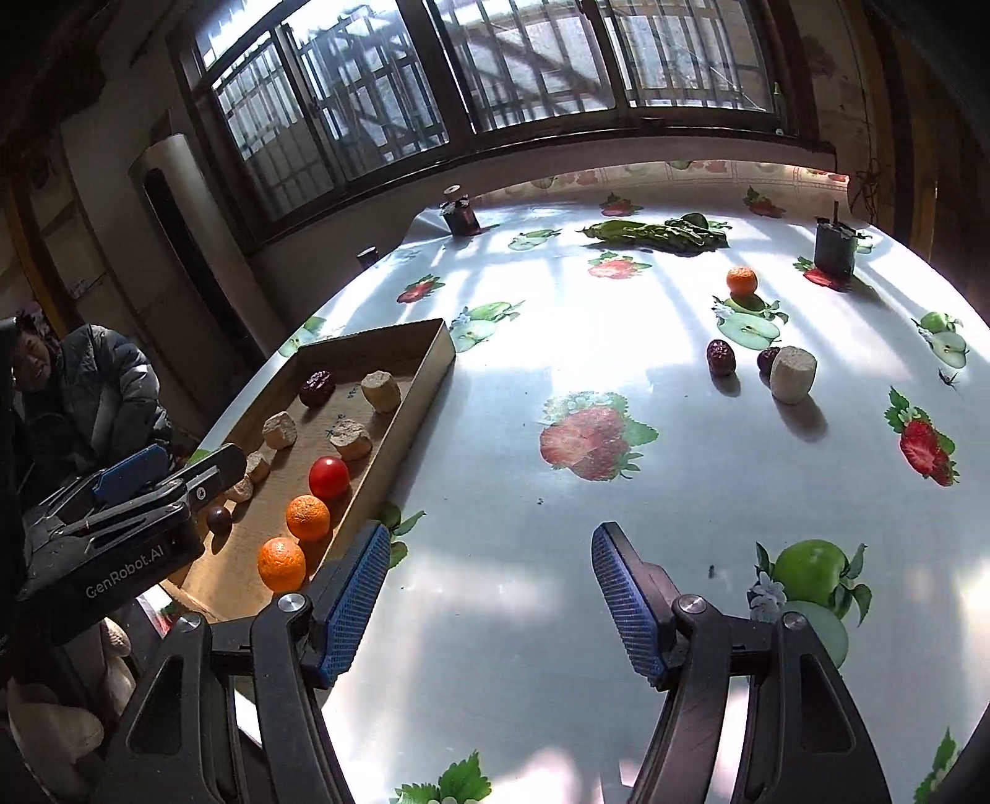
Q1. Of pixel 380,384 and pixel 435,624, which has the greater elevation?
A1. Pixel 380,384 is higher.

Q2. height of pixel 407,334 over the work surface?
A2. Its height is 2.9 cm.

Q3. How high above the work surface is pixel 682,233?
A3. It's 2.0 cm up.

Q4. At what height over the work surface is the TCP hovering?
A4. The drop is 6.6 cm.

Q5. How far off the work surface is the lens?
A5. It's 17.8 cm up.

